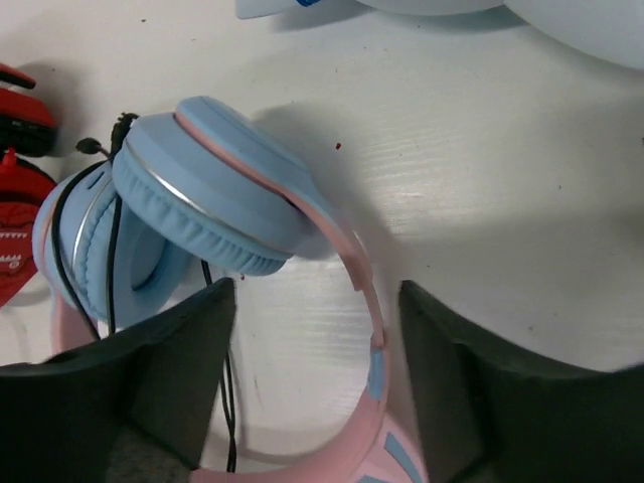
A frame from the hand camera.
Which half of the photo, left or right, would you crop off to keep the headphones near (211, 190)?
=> right
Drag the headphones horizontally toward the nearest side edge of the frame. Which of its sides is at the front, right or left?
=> left
